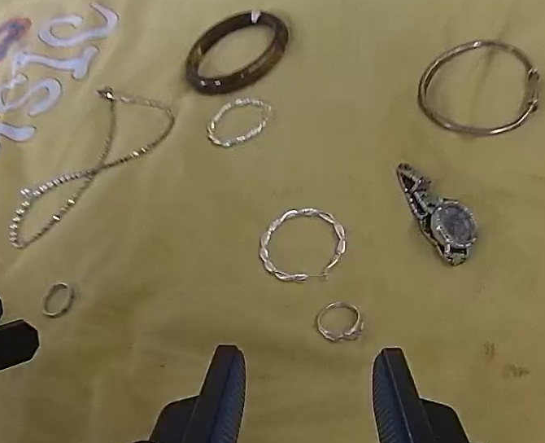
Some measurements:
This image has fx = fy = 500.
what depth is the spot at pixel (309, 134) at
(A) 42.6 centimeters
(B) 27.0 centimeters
(B)
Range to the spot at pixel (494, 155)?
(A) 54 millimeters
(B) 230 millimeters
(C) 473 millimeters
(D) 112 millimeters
(B)
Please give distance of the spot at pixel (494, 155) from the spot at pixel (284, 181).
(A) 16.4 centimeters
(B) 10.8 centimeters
(B)
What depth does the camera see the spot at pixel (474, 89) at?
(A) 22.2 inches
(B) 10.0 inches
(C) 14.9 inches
(B)
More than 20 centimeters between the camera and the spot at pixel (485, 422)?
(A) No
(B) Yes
(A)
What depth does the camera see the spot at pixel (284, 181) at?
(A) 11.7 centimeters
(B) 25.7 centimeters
(B)
